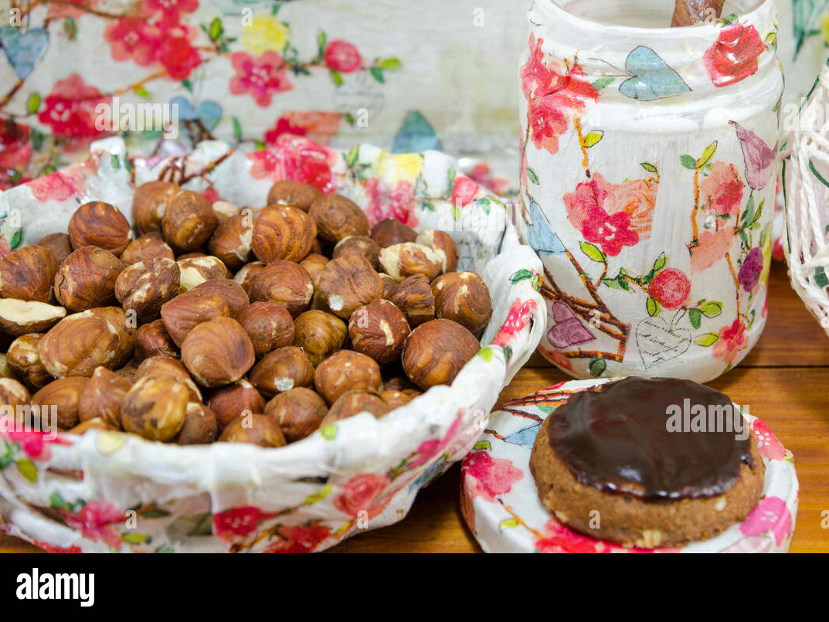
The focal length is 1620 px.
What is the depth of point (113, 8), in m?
0.53
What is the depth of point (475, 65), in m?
0.54
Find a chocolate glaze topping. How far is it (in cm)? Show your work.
Location: (646, 440)
Edges: (547, 427), (750, 451)
Size in pixels = √((750 − 547)² + (451 − 427)²) = 204 px
Actual size ≈ 5.1 cm
Depth = focal length × actual size / size in pixels = 1620 × 5.1 / 204 = 40.5 cm
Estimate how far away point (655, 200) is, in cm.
44.0
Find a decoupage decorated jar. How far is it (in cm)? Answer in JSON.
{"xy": [649, 166], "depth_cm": 43.6}
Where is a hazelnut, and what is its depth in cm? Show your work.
Location: (79, 346)
Edges: (39, 355), (118, 337)
Size in pixels = √((118 − 39)² + (355 − 337)²) = 81 px
Actual size ≈ 2.1 cm
Depth = focal length × actual size / size in pixels = 1620 × 2.1 / 81 = 42.0 cm
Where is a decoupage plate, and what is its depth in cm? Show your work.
Location: (542, 531)
Edges: (463, 474), (795, 508)
Size in pixels = √((795 − 463)² + (508 − 474)²) = 334 px
Actual size ≈ 8.5 cm
Depth = focal length × actual size / size in pixels = 1620 × 8.5 / 334 = 41.2 cm
